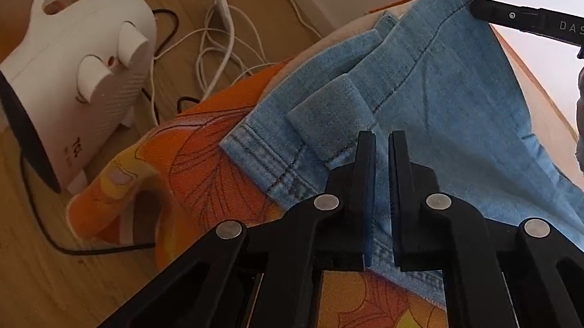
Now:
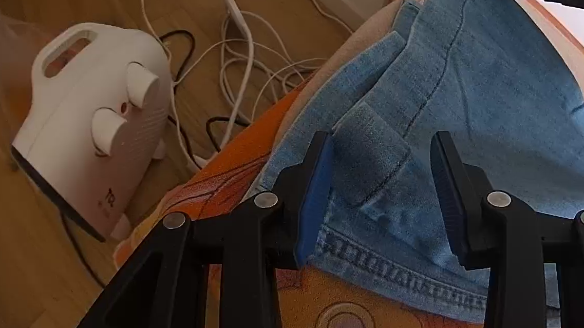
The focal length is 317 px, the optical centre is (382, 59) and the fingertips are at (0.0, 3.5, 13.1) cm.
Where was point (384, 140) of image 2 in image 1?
[357, 115]
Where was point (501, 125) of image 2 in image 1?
[457, 128]
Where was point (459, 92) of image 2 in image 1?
[421, 91]
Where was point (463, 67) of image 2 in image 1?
[432, 71]
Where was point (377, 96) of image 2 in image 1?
[353, 78]
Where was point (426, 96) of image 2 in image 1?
[393, 87]
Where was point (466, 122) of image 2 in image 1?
[425, 118]
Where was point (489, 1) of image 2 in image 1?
[468, 24]
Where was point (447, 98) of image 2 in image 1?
[411, 93]
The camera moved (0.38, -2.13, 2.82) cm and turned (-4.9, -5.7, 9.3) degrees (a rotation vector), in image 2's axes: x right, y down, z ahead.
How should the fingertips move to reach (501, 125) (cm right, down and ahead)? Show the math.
In image 1: (457, 128)
Lens distortion: too large to triangulate
Estimated depth ≈ 17.7 cm
Right of the camera ≈ 7.1 cm
Down from the camera ≈ 4.0 cm
From the fingertips = (right, down, depth) - fingertips = (7.1, 4.0, 17.7) - (0.0, 3.5, 13.1) = (7.1, 0.5, 4.6) cm
Would closing now pinch that exact spot? no
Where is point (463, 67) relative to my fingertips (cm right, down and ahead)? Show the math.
In image 1: (432, 71)
Lens distortion: small
Corrected for the turn = (432, 71) rotated by (4.9, 5.7, -9.3) degrees = (464, 33)
Shift in y = 33 - 67 = -34 px
Pixels from centre = 33 - 59 = -26 px
Depth = (focal length · move down - pixels from centre · move ahead) / shift = (317 · (-2.13) - (-26) · 2.82) / (-34) = (-675.21 - (-73.32)) / (-34) = -601.89 / (-34) = 17.7 cm
Right of the camera = (x - centre x) · depth / focal length = (463 - 382) · 17.7 / 317 = 4.5 cm
Down from the camera = (y - centre y) · depth / focal length = (67 - 59) · 17.7 / 317 = 0.4 cm
From the fingertips = (right, down, depth) - fingertips = (4.5, 0.4, 17.7) - (0.0, 3.5, 13.1) = (4.5, -3.1, 4.6) cm
Would closing now pinch that exact spot? no
